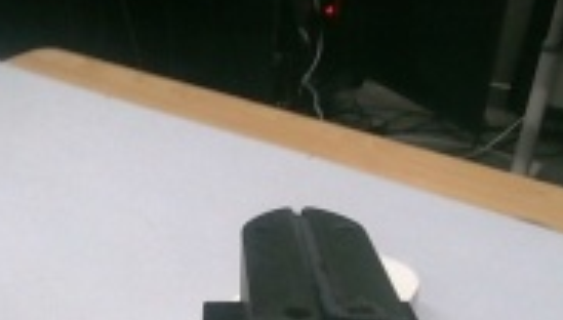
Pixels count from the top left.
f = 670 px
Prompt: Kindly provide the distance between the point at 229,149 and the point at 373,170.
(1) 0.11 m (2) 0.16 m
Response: 1

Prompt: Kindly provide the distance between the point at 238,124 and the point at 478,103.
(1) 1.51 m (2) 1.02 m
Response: 1

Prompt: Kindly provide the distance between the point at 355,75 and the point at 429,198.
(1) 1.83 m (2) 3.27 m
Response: 1

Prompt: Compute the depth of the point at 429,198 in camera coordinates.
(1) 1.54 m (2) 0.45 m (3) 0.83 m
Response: 2

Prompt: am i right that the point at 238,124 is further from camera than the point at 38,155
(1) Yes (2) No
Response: 1

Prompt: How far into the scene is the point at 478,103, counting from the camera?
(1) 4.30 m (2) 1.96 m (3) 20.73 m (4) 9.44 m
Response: 2

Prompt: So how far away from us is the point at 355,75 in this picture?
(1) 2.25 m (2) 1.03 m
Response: 1

